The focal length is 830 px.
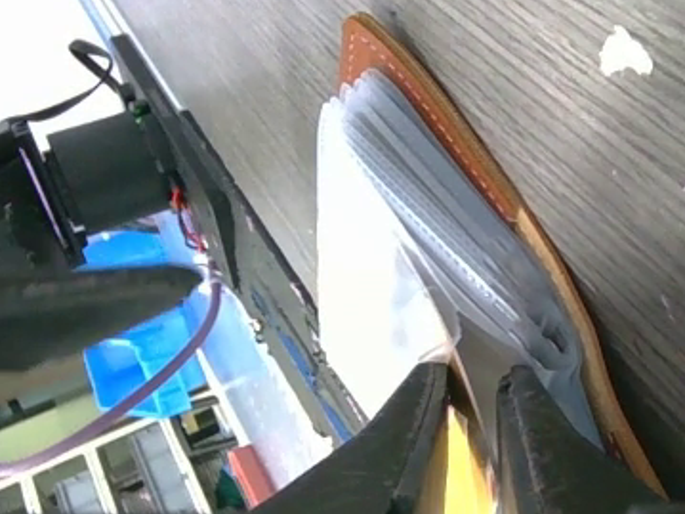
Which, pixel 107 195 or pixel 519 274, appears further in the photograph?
pixel 107 195

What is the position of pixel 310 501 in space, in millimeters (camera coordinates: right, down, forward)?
(-3, 25, 84)

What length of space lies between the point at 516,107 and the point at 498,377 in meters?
0.04

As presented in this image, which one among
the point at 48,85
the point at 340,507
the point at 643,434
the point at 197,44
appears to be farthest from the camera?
the point at 48,85

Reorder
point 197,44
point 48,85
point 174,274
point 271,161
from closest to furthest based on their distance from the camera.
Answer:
point 174,274
point 271,161
point 197,44
point 48,85

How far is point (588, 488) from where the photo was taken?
83 mm

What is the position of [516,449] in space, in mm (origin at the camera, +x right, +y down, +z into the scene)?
(22, 24, 101)

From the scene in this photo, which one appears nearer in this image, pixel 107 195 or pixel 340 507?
pixel 340 507

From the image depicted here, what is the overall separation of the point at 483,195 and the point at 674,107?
5.4 cm

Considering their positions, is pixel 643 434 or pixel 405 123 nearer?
pixel 643 434

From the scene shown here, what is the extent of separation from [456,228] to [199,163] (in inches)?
12.72

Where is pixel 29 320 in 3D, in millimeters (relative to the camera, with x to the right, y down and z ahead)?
(-76, 16, 219)

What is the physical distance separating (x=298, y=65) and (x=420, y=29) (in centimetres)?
8.7

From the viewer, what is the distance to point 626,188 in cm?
11.6

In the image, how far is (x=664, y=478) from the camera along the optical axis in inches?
5.28

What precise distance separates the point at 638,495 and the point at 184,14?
32.7cm

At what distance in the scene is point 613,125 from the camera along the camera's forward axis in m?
0.11

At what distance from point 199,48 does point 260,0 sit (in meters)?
0.12

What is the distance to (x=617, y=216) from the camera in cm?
12.0

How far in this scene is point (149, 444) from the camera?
4.53 metres

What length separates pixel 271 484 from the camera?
31.53 inches

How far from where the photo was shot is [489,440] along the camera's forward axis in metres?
0.14

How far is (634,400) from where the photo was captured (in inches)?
5.28
